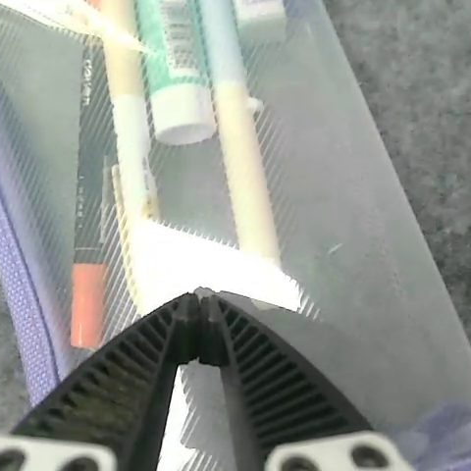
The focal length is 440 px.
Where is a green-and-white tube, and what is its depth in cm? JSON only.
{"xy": [173, 69], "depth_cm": 15.8}
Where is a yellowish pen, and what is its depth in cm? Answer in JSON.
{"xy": [130, 147], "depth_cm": 15.5}
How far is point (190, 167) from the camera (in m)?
0.153
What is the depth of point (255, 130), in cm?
15.5
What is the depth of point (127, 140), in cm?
15.5
